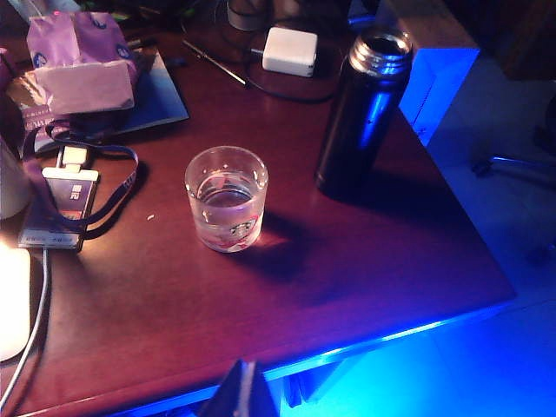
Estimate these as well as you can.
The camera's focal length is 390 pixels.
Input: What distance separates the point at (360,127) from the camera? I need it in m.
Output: I'd say 0.391 m.
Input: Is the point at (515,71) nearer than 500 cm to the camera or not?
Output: yes
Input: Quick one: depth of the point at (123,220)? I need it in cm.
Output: It's roughly 44.0 cm from the lens.
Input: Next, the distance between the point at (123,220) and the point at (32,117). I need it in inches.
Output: That's roughly 7.8 in.
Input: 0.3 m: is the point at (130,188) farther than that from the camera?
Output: yes
